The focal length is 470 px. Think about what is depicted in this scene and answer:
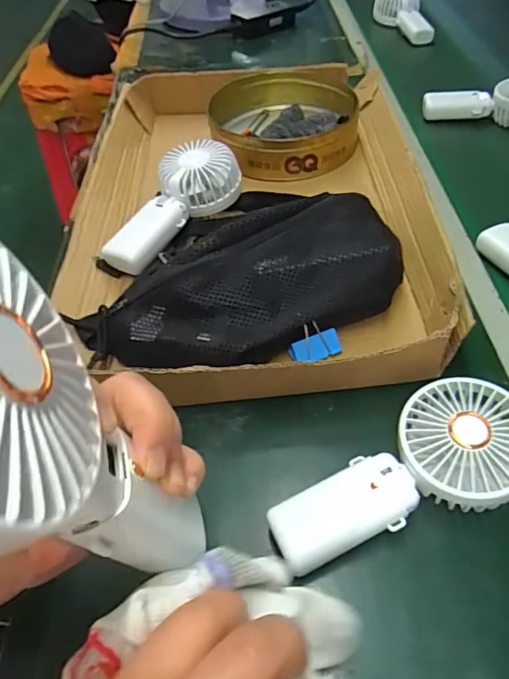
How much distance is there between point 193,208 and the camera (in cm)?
52.0

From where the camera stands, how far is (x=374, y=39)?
94.8 cm

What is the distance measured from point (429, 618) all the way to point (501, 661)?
0.142ft

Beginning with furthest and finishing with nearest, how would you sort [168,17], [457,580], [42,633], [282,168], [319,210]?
1. [168,17]
2. [282,168]
3. [319,210]
4. [42,633]
5. [457,580]

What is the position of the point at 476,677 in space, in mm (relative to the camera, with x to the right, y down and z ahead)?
(125, 191, 242)

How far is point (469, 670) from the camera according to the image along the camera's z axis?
245mm

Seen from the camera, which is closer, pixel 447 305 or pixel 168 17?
pixel 447 305

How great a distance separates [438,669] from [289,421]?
0.616 feet

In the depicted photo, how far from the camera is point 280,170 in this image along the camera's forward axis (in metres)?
0.573

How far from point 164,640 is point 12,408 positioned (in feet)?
0.320

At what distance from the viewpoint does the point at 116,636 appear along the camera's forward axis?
6.48 inches

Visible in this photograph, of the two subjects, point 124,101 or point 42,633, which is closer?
point 42,633

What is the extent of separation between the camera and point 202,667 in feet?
0.473

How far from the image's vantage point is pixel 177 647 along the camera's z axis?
0.508 feet

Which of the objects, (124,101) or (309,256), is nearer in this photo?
(309,256)

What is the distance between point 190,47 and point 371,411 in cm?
78.3

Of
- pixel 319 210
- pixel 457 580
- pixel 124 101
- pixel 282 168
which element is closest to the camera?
pixel 457 580

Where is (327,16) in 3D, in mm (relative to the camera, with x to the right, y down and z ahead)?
(147, -617, 934)

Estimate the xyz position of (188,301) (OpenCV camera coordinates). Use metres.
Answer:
(-0.050, -0.029, 0.387)

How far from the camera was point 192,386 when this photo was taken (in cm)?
34.7

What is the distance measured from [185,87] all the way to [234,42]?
0.914 feet

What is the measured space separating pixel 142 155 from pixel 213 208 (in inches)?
7.47

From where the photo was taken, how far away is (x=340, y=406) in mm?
369
